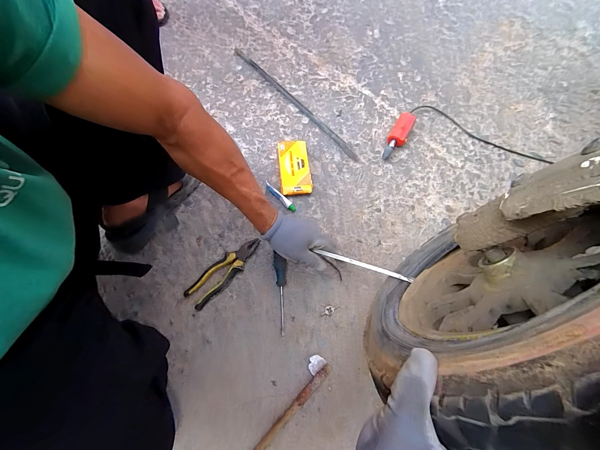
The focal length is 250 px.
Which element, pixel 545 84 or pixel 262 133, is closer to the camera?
pixel 262 133

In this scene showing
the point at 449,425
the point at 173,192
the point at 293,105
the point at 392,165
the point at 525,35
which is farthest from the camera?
the point at 525,35

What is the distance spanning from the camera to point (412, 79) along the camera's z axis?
779 millimetres

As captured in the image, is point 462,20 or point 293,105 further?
point 462,20

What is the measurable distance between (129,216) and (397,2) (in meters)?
1.147

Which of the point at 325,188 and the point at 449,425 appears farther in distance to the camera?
the point at 325,188

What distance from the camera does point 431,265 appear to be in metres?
0.418

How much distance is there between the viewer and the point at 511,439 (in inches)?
5.94

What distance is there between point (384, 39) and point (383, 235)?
69.1cm

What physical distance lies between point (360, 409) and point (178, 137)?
21.64 inches

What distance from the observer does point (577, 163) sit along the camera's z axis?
0.202 metres

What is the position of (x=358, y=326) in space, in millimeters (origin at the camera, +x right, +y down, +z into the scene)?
(122, 211, 527)

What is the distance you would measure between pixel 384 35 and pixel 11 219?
3.429 ft

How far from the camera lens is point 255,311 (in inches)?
21.29

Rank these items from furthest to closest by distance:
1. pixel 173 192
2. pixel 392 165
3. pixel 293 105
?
pixel 293 105 > pixel 392 165 > pixel 173 192

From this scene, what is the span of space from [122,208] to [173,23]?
0.750m

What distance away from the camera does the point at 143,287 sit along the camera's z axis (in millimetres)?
556

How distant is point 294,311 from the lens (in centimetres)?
53.7

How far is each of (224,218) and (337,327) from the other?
1.178 ft

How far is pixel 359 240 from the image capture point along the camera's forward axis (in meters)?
0.594

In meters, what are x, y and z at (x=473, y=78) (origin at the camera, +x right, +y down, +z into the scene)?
(0.542, -0.460, 0.793)

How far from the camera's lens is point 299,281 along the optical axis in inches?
22.05

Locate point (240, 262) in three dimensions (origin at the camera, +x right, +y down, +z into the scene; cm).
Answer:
(-13.0, 8.2, 55.7)
